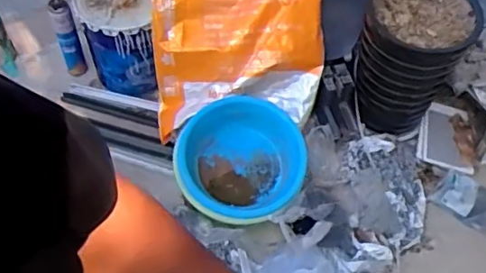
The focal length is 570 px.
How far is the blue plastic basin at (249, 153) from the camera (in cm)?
170.0
